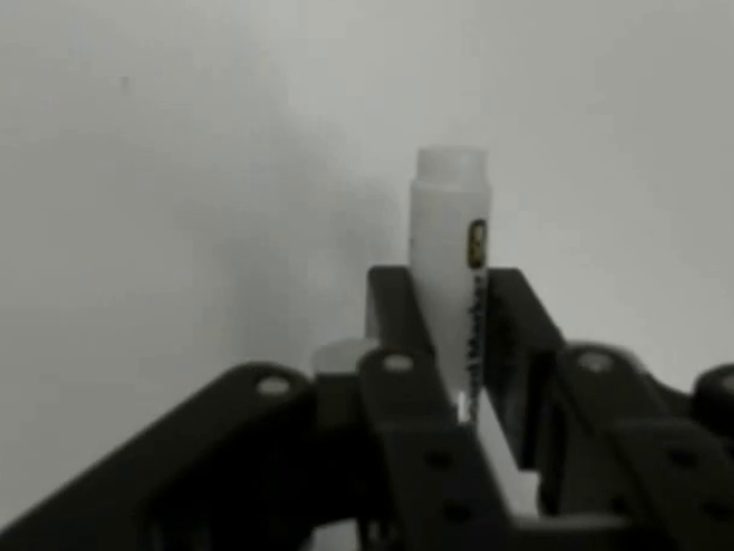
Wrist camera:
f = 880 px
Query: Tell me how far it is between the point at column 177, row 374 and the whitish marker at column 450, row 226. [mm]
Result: Around 83mm.
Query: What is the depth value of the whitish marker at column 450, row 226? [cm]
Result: Roughly 16.1cm.
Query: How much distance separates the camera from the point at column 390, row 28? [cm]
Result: About 20.7cm from the camera.
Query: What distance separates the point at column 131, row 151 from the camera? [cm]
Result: 19.9cm.
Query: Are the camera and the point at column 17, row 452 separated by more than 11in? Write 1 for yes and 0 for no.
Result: 0
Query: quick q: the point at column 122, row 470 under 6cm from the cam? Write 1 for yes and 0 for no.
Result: 0
